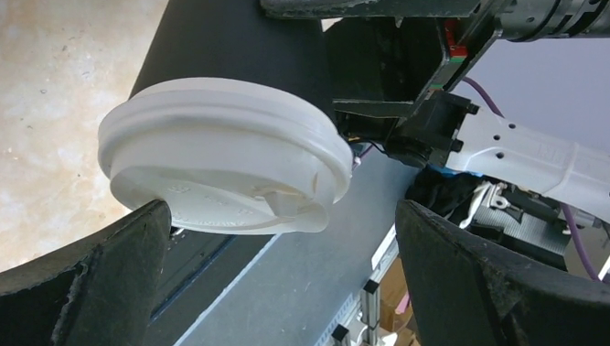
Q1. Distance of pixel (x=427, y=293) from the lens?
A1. Approx. 11.9 centimeters

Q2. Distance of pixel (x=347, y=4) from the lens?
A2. Approx. 14.1 centimeters

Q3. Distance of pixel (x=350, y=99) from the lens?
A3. Approx. 20.5 centimeters

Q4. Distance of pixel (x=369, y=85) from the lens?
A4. Approx. 20.8 centimeters

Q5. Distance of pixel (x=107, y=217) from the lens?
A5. Approx. 29.0 centimeters

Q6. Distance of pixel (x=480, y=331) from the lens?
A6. Approx. 8.9 centimeters

